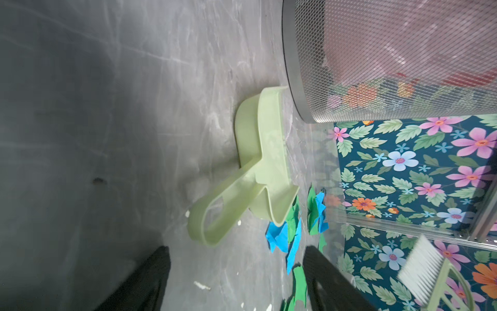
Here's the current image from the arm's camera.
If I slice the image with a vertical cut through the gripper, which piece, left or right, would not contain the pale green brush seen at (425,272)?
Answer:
left
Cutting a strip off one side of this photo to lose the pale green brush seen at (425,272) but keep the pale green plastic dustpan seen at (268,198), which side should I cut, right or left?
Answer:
right
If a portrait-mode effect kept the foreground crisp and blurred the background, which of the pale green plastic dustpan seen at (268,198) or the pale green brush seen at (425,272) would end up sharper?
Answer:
the pale green plastic dustpan
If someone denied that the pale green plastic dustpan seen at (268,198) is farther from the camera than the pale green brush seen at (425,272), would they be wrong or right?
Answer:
right
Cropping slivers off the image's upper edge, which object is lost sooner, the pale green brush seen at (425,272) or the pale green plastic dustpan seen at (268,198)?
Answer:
the pale green plastic dustpan
